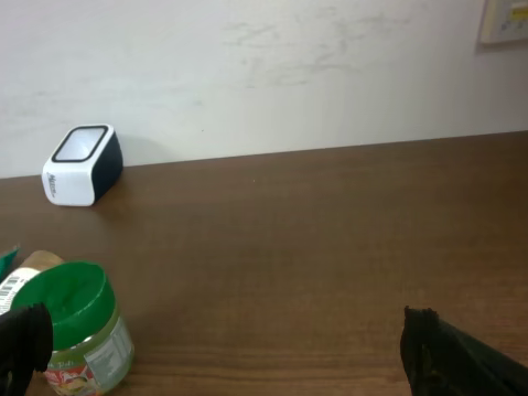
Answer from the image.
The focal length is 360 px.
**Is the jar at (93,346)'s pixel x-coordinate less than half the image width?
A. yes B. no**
A. yes

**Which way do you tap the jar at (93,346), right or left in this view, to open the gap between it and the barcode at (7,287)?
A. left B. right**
B. right

